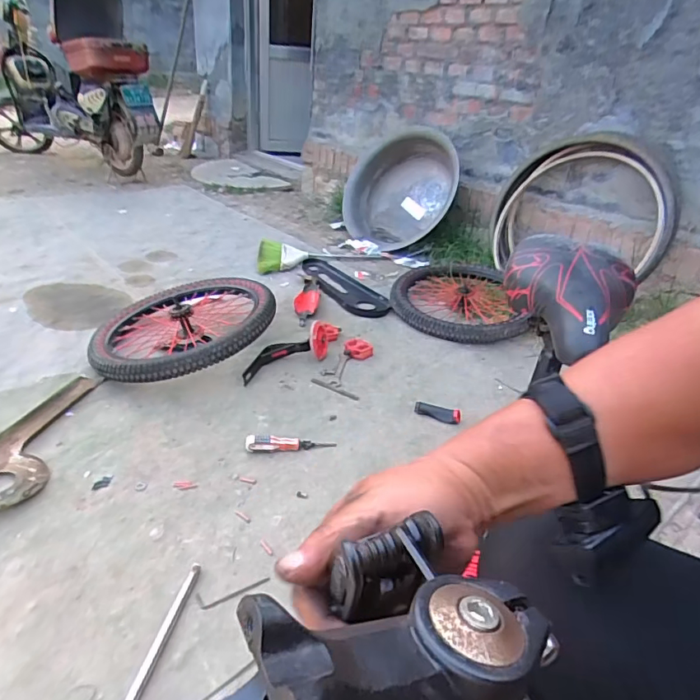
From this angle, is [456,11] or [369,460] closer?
[369,460]

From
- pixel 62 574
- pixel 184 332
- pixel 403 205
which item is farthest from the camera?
pixel 403 205

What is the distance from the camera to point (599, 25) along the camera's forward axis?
1334 millimetres

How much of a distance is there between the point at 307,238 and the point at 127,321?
115.7 centimetres

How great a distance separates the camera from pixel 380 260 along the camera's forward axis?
209.5 cm

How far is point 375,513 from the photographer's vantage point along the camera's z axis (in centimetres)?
26.1

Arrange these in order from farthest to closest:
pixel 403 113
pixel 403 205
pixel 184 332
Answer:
pixel 403 205, pixel 403 113, pixel 184 332

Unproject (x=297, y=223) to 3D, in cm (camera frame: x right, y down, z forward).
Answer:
(-27.3, -66.0, 257.2)

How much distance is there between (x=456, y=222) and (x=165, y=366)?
4.652 feet

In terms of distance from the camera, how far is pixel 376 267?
205.1 centimetres

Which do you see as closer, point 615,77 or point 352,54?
point 615,77

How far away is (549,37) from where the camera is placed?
145.0 cm

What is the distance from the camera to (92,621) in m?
0.724

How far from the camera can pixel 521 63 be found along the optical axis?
1.608 meters

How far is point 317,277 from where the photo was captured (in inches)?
74.43

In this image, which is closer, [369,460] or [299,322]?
[369,460]

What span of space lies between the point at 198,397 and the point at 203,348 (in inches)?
4.60

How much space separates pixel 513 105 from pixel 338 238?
3.096 ft

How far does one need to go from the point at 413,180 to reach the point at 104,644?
2119 millimetres

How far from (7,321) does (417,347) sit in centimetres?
119.6

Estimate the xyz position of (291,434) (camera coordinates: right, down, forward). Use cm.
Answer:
(-13.0, 18.9, 110.3)

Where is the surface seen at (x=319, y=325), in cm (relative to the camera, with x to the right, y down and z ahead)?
(-8.5, -6.8, 138.7)

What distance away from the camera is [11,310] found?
148.8 centimetres
